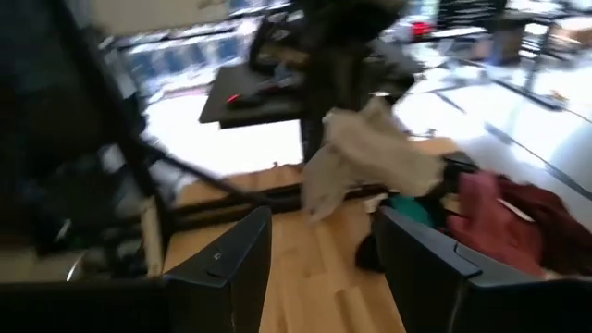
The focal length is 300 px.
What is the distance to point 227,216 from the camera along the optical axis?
0.678 m

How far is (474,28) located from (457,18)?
0.154 m

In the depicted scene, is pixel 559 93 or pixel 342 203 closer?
pixel 342 203

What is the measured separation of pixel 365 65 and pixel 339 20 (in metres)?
0.051

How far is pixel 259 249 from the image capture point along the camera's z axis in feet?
0.262

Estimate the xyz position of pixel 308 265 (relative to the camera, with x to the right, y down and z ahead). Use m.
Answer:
(0.013, 0.188, 0.564)

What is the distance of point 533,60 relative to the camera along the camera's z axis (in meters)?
2.762

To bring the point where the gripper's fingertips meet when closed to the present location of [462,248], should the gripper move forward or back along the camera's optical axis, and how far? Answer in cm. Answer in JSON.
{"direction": "back", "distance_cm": 3.6}

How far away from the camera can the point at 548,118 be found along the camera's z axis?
2.502 meters

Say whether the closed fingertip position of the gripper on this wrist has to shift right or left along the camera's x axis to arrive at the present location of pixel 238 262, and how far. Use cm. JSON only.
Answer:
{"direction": "left", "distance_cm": 2.4}

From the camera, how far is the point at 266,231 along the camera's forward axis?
3.45 inches

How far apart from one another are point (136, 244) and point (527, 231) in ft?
2.437

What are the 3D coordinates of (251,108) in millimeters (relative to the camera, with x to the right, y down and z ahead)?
(-172, -196, 1021)

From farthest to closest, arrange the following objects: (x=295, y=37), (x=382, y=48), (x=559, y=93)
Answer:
(x=559, y=93) > (x=382, y=48) > (x=295, y=37)

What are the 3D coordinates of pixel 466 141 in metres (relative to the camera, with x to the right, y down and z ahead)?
(1.309, -0.192, 2.365)

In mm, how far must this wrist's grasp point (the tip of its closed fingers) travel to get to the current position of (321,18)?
253

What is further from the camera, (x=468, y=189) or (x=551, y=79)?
(x=551, y=79)

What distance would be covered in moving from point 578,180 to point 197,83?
10.977ft

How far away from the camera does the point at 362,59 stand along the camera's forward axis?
0.970 feet

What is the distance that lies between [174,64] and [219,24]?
0.665 metres

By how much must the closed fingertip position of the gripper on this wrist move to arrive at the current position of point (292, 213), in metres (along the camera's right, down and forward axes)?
(-0.031, 0.089, 0.578)

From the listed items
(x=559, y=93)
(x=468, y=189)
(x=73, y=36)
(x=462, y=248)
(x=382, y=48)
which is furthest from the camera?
(x=559, y=93)

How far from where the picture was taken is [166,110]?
125.86 inches

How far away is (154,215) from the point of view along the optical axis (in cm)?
60.4

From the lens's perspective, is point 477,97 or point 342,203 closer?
point 342,203

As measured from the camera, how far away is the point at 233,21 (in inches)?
113.30

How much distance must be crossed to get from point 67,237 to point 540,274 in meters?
0.906
